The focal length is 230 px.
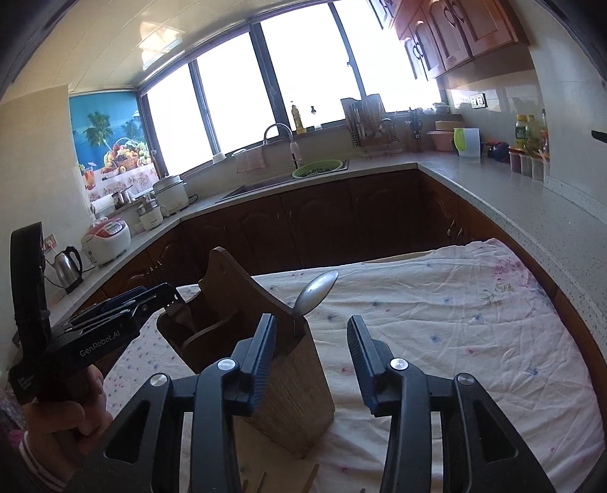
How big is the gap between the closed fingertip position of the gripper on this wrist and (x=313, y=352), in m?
0.032

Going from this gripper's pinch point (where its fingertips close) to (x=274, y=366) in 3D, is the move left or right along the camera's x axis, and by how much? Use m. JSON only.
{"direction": "left", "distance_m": 0.020}

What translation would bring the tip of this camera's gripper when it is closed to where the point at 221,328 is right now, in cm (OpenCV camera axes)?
(-6.8, 1.6, 3.8)

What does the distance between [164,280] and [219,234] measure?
435 millimetres

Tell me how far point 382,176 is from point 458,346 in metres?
0.965

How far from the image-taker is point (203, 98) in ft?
5.087

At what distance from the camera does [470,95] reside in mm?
910

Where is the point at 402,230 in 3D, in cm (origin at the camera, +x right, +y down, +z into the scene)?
(49.1, -15.8, 114.4)

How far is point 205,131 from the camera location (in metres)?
1.710

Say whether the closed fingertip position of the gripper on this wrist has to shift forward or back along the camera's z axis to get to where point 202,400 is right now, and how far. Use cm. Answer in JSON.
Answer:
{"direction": "back", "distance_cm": 7.3}

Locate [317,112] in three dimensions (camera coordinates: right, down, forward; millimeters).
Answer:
(67, -1122, 1513)

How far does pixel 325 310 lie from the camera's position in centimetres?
34.5

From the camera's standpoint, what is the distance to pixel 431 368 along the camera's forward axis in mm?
212

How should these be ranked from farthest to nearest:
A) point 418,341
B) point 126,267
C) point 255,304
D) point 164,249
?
1. point 164,249
2. point 126,267
3. point 418,341
4. point 255,304

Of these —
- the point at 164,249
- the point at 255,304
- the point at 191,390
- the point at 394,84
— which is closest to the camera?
the point at 191,390

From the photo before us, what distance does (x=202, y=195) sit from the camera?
1.830 m

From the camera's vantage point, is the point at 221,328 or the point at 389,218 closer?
the point at 221,328

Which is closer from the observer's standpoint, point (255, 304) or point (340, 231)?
point (255, 304)

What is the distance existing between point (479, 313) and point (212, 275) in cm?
32.2

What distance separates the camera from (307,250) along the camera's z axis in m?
1.312

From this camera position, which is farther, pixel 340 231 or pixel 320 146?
pixel 320 146

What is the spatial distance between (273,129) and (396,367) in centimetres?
183.4

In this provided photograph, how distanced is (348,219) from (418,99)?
1157mm

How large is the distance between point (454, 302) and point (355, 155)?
1.412 m

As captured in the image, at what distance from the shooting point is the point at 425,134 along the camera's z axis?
118.5 cm

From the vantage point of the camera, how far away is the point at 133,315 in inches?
5.15

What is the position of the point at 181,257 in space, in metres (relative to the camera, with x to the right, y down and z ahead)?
(-0.803, -0.020, 1.332)
